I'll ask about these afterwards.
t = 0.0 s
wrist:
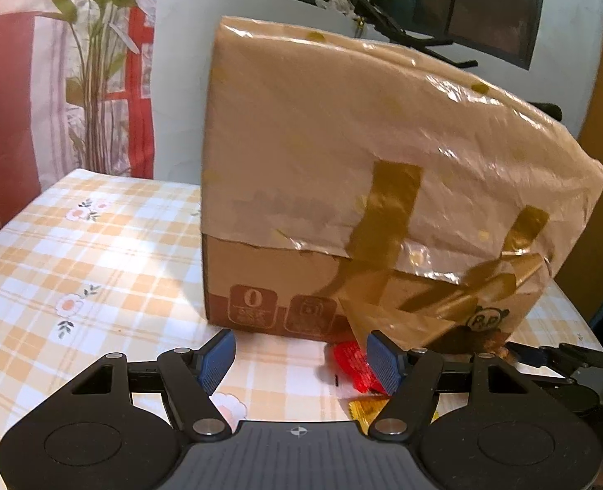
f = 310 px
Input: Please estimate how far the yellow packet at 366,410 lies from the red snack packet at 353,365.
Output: about 3.9 cm
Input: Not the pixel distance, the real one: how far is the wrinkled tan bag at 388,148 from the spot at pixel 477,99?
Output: about 5.9 cm
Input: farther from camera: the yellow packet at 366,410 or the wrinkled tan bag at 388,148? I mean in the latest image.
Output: the yellow packet
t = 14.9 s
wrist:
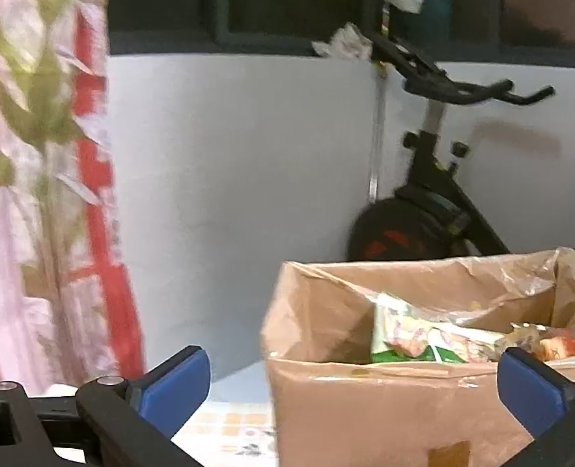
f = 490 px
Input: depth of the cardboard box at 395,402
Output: about 26.3 cm
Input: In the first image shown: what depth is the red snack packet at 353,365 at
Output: about 22.0 cm
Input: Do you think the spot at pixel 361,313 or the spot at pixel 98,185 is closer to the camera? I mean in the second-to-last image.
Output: the spot at pixel 361,313
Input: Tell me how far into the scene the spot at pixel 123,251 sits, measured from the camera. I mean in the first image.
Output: about 29.2 cm
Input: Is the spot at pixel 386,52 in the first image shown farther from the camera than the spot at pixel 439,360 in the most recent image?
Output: no
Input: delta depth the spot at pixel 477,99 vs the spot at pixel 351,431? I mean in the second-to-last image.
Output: about 7.5 cm
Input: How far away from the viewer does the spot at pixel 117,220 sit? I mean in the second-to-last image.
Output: about 33.4 cm
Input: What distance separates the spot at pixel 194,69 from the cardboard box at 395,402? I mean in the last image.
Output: about 113.8 cm
